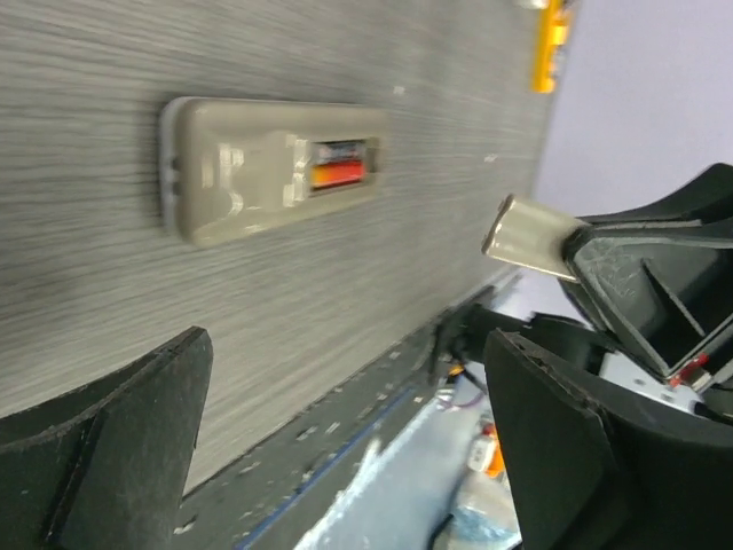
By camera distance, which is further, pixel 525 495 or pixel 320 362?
pixel 320 362

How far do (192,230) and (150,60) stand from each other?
5.3 centimetres

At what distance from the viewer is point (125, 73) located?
14.3 centimetres

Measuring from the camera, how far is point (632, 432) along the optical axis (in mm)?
73

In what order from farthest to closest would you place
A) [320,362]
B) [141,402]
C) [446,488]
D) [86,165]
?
1. [446,488]
2. [320,362]
3. [86,165]
4. [141,402]

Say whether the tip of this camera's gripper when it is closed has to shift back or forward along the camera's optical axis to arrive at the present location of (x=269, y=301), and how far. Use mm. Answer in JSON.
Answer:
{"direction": "forward", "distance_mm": 89}

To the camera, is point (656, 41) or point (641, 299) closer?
point (641, 299)

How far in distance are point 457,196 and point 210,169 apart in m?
0.32

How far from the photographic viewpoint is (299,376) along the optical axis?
0.929 feet

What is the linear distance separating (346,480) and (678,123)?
2.161 feet

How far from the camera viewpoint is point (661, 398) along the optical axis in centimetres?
45.8

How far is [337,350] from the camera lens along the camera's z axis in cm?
31.5

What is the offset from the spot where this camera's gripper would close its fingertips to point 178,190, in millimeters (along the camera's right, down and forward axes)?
(-57, -46, 9)

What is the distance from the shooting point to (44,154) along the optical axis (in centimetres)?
13.0

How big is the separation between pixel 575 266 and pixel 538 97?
496 millimetres

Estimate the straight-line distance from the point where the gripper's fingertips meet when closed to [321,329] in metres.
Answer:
0.14

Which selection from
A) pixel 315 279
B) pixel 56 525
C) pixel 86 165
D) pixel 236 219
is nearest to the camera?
pixel 56 525

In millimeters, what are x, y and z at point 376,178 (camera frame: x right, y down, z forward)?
(5, -49, 253)

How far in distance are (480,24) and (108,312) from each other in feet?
1.12

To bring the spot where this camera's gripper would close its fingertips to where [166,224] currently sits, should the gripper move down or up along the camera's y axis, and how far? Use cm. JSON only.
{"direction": "up", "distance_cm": 3.6}

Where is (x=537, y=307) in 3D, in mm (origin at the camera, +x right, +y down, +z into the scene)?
(294, 56, 848)

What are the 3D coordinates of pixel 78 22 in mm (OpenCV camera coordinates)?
(-76, -66, 128)

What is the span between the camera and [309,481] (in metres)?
0.33

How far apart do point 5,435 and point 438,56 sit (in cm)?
31.8

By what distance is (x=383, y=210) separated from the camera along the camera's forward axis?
31.9cm

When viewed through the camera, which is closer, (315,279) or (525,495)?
(525,495)

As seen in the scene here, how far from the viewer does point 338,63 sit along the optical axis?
0.23 metres
